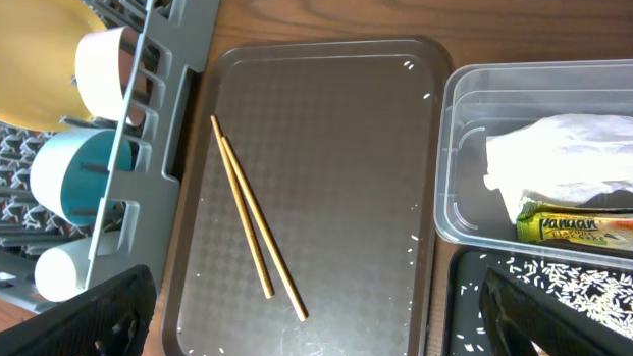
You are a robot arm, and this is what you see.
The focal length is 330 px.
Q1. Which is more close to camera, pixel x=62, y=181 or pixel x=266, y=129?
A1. pixel x=62, y=181

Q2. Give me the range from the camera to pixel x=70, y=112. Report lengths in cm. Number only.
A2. 42.0

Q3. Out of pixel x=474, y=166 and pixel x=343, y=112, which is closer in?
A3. pixel x=474, y=166

